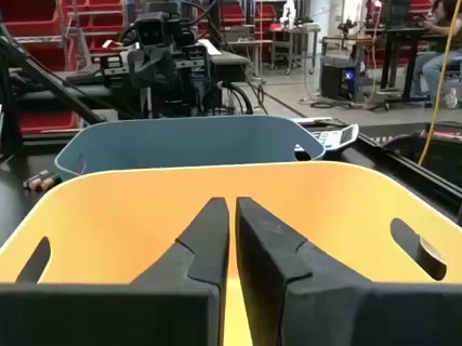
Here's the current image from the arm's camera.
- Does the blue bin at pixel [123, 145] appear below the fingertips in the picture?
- no
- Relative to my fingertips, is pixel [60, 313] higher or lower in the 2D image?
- lower
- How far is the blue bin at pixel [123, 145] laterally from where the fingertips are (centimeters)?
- 10.7 centimeters to the left
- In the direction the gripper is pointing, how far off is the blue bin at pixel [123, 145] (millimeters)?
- approx. 371 millimeters
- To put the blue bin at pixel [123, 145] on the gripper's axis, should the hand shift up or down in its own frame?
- down
